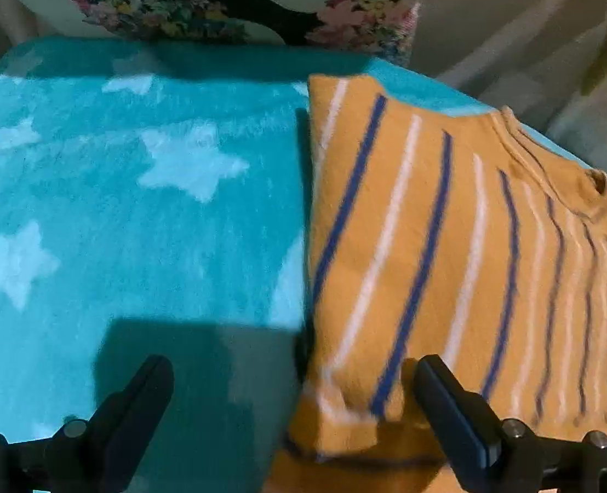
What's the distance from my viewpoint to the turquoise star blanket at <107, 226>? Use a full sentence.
From the lens, the turquoise star blanket at <107, 226> is about 6.0 in away.
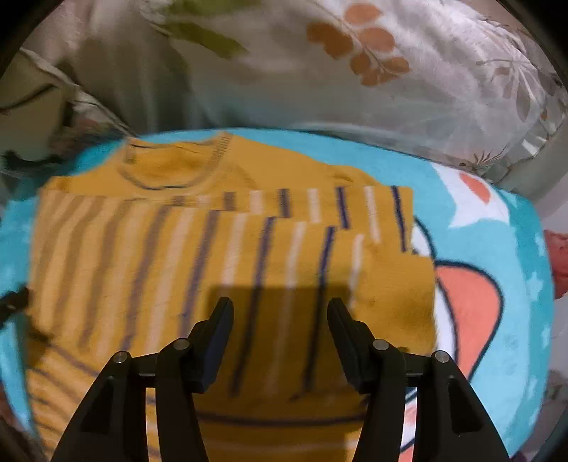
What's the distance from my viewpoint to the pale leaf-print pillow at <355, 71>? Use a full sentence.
From the lens, the pale leaf-print pillow at <355, 71> is about 5.1 in away.
